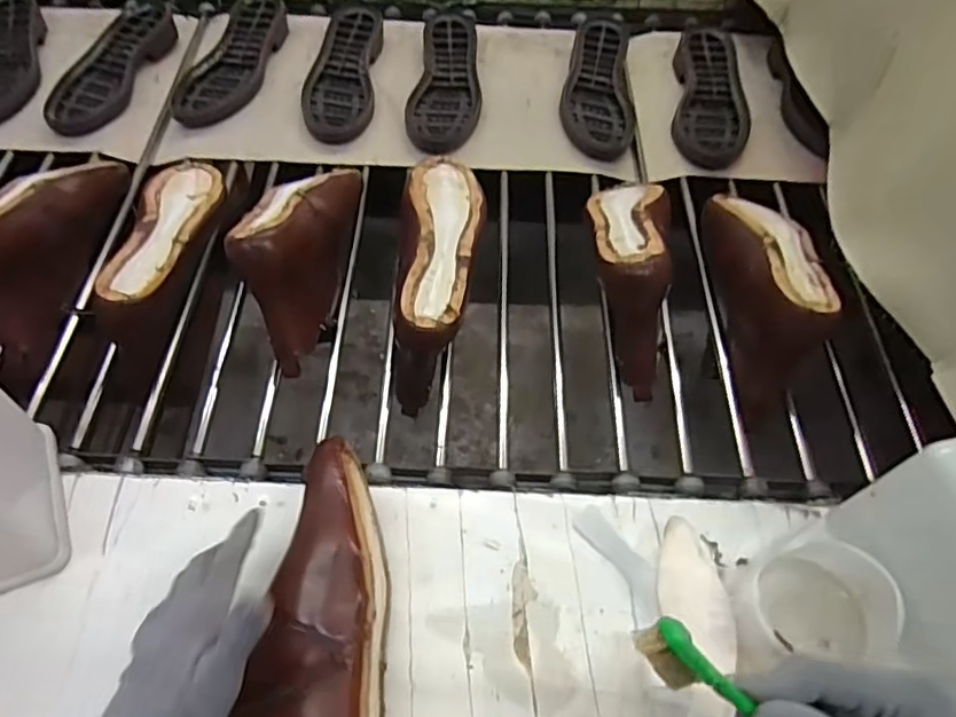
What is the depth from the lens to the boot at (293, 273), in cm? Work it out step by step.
Edges: (337, 168), (283, 377)
True size across the view ≈ 22.8 cm
Size in pixels = √((337 - 283)² + (377 - 168)²) = 216 px
Focal length ≈ 640 px
Depth = focal length · true size / size in pixels = 640 · 22.8 / 216 = 67.6 cm
